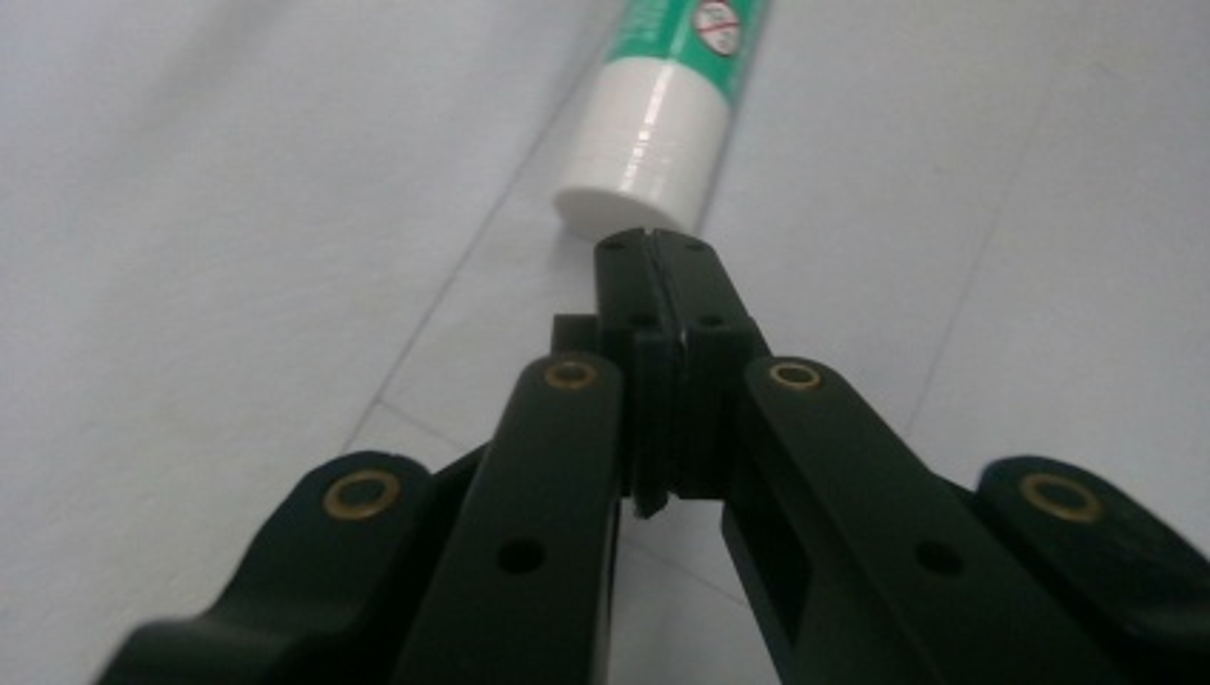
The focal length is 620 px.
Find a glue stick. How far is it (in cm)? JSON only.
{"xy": [666, 89], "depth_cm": 11.7}
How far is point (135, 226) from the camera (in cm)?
11.4
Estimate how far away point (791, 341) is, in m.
0.123
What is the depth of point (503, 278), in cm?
12.0
